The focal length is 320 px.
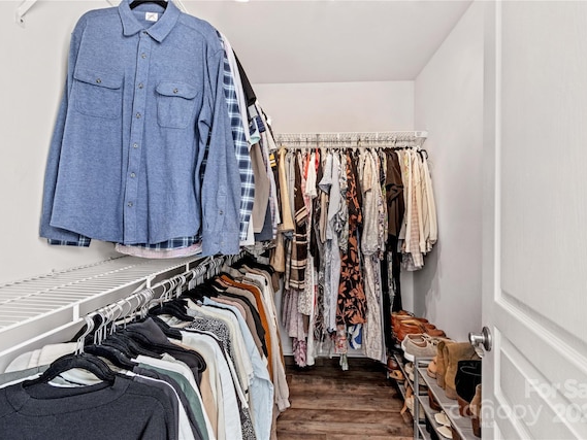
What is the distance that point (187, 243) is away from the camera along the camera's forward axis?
1.03m

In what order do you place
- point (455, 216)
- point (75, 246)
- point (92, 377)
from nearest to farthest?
point (92, 377) < point (75, 246) < point (455, 216)

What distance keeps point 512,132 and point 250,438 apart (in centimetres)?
114

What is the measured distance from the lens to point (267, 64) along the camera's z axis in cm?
240

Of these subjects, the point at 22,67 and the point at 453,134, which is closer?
the point at 22,67

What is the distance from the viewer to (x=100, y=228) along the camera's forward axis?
3.15 feet

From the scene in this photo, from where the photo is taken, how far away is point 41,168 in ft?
3.06

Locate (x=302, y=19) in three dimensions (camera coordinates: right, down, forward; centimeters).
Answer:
(6, -114, 182)

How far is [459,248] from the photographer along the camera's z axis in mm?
1786

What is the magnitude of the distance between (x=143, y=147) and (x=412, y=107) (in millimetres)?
2297

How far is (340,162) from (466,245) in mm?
972

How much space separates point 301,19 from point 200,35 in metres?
1.01

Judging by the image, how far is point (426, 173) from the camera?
2154mm

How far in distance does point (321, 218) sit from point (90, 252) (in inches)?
54.2

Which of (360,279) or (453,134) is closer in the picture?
(453,134)

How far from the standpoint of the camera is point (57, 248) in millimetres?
988

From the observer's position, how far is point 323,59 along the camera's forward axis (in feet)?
7.49

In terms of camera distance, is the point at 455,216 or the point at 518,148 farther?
the point at 455,216

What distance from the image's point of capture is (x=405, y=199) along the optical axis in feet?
7.06

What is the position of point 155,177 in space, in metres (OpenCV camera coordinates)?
(-0.41, -0.13, 0.97)

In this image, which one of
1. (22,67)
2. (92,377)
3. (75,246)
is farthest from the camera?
(75,246)

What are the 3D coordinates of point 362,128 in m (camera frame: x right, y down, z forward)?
(0.58, -0.77, 2.67)

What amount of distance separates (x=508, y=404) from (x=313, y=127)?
233 cm
